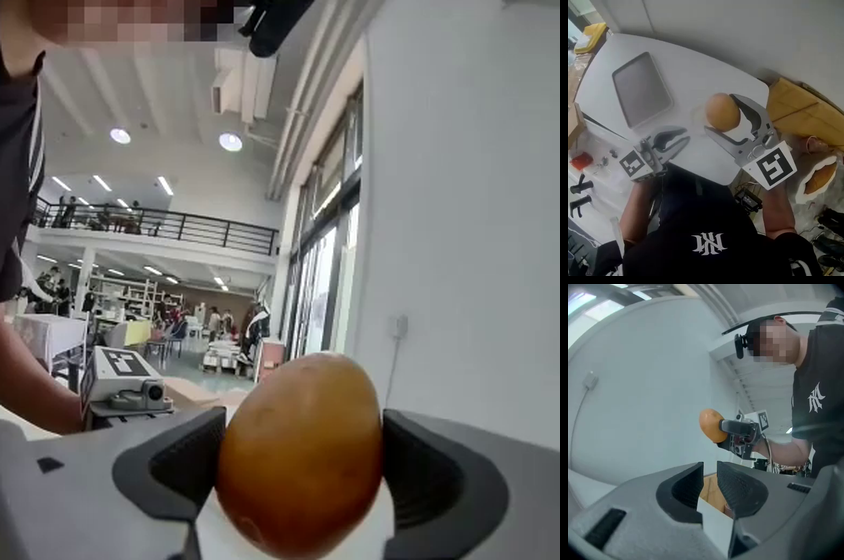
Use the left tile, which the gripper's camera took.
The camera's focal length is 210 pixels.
The depth of point x=431, y=129 is 0.61 m.
Comparing how far point x=212, y=190 and point x=271, y=346 are from the camera, the farther is point x=212, y=190.
From the lens, point x=184, y=285 is about 5.67 m away.
How much farther point x=379, y=147 is than point x=473, y=411 from the camera: 0.70 m.
Point x=289, y=217 is at a depth of 4.30 m.
Point x=212, y=190 and point x=289, y=217 are 2.10 m apart.
